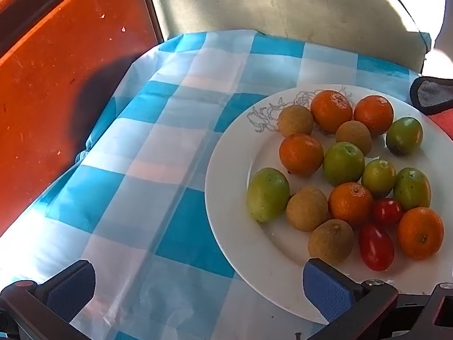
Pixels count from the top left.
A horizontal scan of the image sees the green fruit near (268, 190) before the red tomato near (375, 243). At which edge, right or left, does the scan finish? Right
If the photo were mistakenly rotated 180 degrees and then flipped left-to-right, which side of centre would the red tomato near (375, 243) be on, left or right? Right
